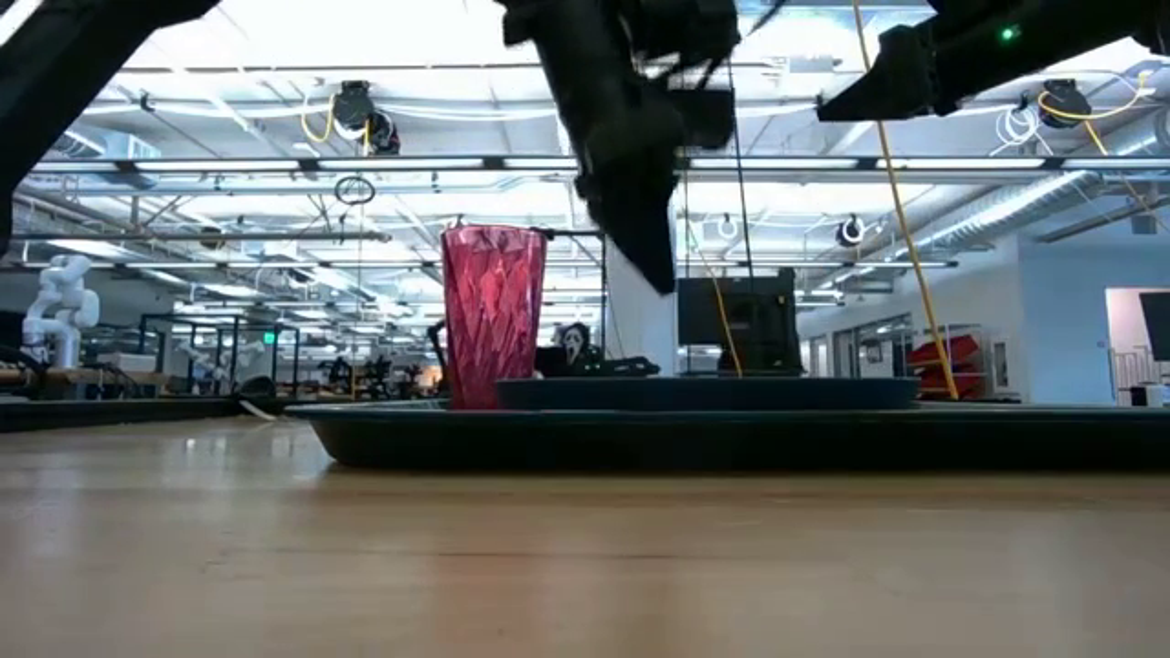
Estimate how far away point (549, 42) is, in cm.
39.3
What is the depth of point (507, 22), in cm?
39.4
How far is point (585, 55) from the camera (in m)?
0.383
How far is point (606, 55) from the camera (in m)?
0.387
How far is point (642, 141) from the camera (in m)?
0.317
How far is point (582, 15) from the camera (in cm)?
38.4
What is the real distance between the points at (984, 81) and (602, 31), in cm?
27.2
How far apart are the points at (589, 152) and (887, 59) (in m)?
0.222
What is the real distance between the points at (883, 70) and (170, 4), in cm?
48.7
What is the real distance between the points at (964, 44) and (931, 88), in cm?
6.7
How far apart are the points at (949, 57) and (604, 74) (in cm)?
24.7
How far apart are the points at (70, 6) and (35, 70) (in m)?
0.047
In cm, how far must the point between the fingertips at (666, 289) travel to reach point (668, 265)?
2.0
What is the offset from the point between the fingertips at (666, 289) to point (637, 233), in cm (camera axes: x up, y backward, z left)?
3.6, 1.8, 2.2
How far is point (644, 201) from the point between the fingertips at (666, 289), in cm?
6.1
